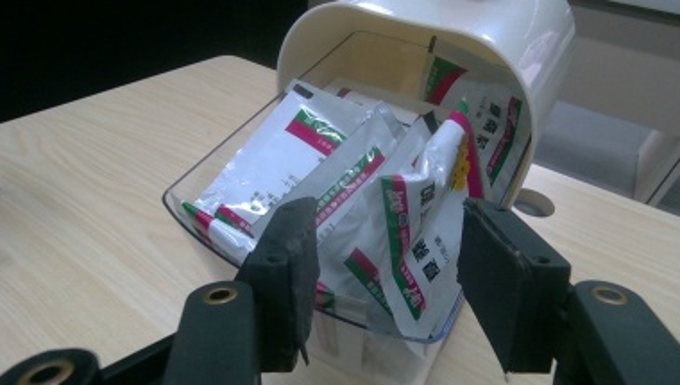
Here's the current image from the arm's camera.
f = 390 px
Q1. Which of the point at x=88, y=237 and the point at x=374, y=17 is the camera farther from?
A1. The point at x=88, y=237.

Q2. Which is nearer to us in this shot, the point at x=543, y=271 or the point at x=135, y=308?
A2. The point at x=543, y=271.

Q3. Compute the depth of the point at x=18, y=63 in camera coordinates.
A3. 80.3 cm.

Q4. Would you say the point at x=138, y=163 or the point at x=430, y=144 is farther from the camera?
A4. The point at x=138, y=163.

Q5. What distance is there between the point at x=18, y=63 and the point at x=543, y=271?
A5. 103.7 cm.

